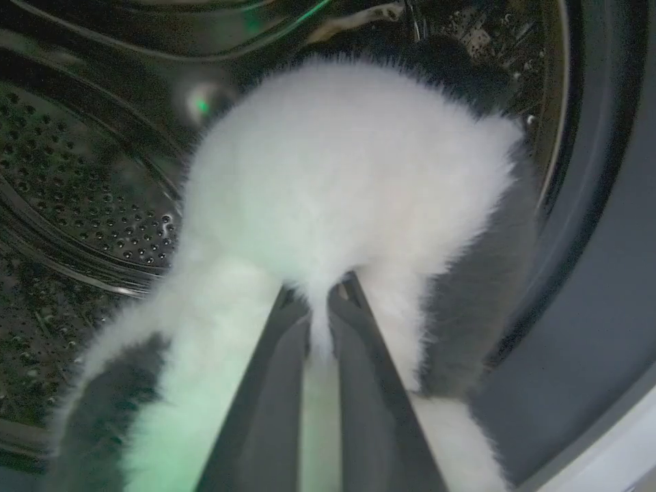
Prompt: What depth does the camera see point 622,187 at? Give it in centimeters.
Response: It's roughly 13.2 cm from the lens.

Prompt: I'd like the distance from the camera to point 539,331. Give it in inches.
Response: Roughly 7.1 in.

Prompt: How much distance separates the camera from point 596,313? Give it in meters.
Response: I'd estimate 0.157 m.

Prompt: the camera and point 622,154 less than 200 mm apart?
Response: yes

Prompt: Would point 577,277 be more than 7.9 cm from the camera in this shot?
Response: yes

